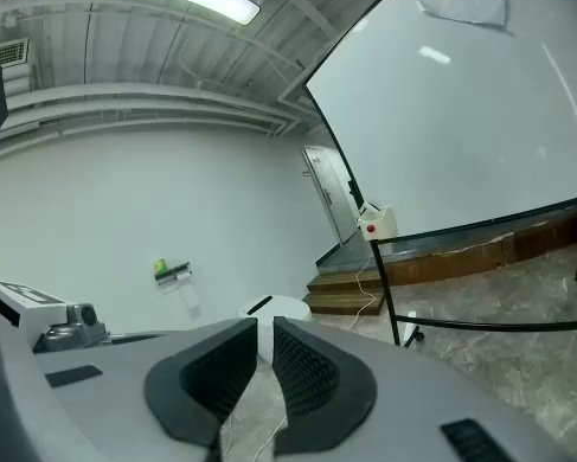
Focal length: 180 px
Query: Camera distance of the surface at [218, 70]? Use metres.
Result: 1.45 m
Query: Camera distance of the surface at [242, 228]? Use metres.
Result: 1.87 m
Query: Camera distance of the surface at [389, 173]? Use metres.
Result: 0.68 m
